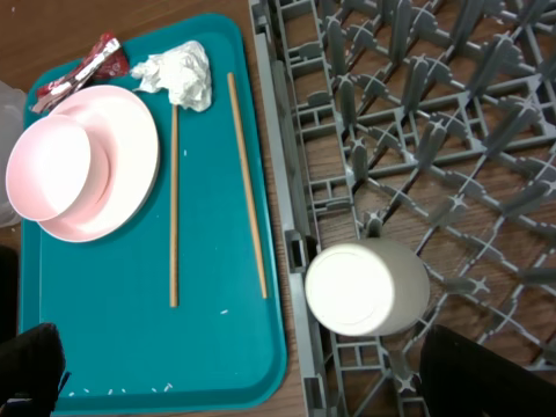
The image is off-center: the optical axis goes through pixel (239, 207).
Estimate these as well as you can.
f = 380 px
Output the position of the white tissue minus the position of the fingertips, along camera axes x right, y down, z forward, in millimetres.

(-67, -177, 298)

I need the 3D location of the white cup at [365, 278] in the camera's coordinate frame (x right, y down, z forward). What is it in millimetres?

(76, 44, 228)

